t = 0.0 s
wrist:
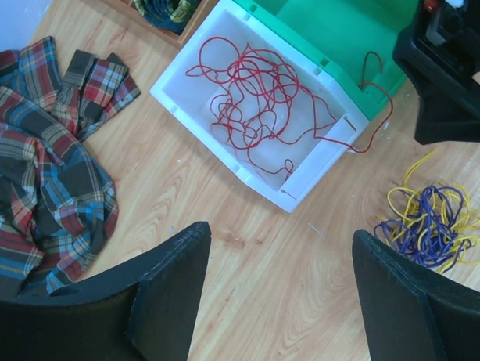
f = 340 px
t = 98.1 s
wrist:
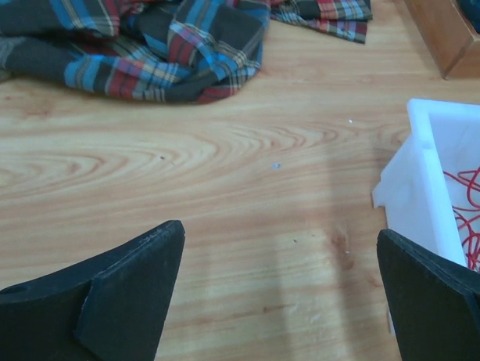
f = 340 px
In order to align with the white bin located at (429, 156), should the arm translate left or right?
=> right
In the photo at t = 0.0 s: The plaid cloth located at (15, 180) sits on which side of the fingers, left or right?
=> left
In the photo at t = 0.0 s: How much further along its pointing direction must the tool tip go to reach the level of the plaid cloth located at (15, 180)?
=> 19.5 cm
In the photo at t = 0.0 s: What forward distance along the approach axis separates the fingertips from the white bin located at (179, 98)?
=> 21.2 cm
